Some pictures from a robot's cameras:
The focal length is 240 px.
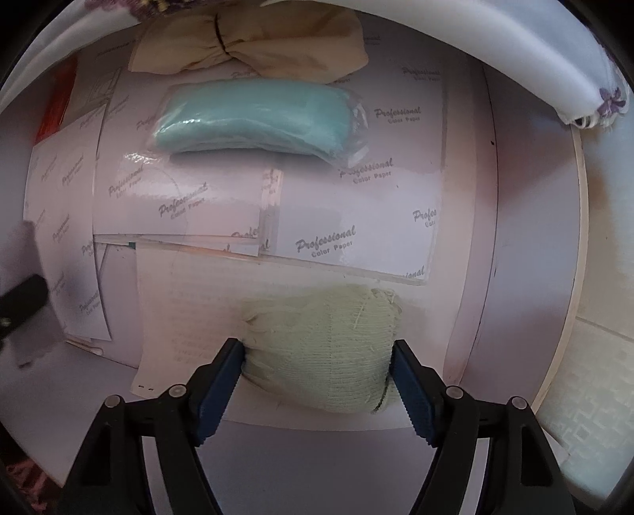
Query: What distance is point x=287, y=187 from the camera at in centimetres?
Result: 13.1 centimeters
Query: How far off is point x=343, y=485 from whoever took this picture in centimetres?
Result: 10.6 centimeters
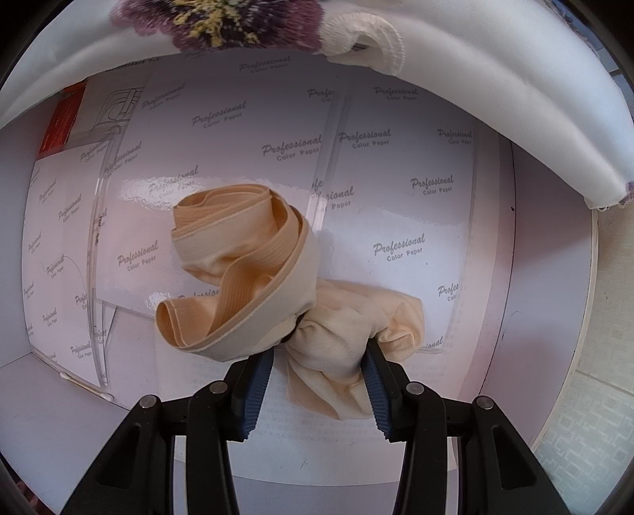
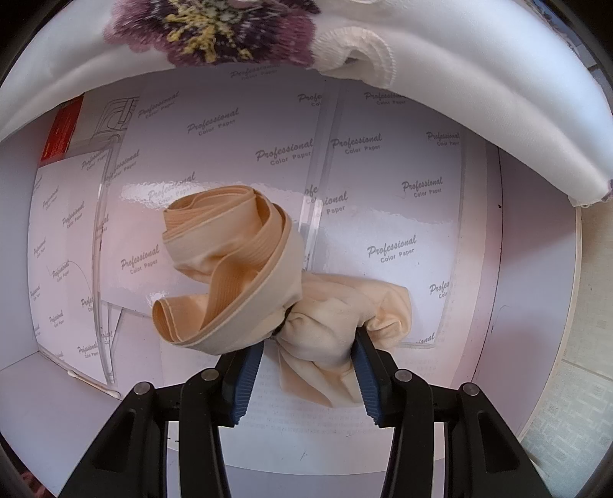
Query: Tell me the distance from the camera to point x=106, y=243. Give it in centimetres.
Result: 11.6 centimeters
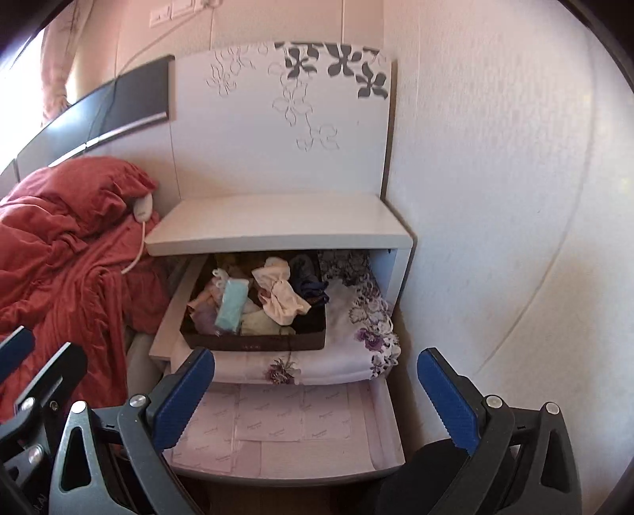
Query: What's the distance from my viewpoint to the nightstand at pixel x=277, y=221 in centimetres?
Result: 47.1 centimeters
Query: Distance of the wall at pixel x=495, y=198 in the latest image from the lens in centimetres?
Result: 23.0 centimeters
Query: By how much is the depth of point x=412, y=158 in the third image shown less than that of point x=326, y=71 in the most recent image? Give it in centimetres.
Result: 28.5 centimeters
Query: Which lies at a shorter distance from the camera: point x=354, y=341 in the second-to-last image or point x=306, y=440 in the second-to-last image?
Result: point x=354, y=341 in the second-to-last image
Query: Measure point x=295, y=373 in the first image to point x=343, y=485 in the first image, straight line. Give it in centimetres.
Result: 8.3 centimeters
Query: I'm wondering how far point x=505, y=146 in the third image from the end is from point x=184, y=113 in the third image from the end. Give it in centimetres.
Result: 25.0 centimeters
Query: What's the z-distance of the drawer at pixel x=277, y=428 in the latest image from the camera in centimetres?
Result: 44.0 centimeters
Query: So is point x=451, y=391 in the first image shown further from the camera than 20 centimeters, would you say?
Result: no
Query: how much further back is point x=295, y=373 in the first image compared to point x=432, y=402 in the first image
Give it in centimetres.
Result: 4.1 centimeters
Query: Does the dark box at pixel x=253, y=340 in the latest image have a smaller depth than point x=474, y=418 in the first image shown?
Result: no
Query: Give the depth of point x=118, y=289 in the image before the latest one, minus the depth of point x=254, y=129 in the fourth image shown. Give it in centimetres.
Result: -36.3 centimeters
